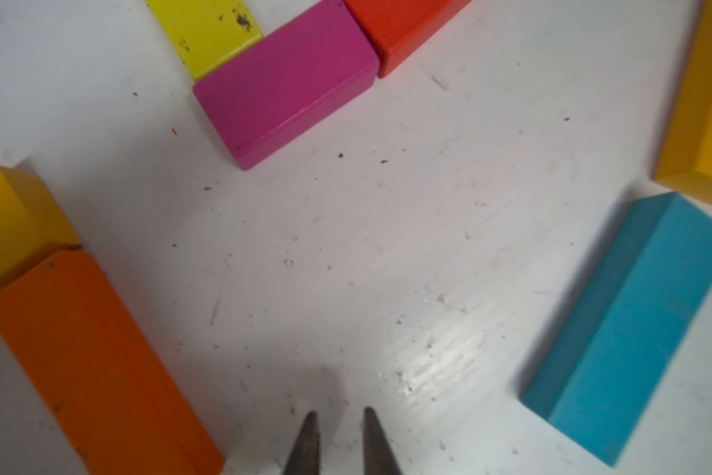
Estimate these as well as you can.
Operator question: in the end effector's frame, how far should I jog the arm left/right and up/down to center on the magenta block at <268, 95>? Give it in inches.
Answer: The sideways and vertical offset from the gripper's axis to the magenta block at <268, 95> is 1 in to the left and 4 in up.
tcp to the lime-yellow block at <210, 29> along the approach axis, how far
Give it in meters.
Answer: Roughly 0.06 m ahead of the tips.
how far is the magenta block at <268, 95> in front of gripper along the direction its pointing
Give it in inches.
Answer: Approx. 2 in.
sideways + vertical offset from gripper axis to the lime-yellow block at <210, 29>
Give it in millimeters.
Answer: It's 44 mm to the left and 108 mm up.
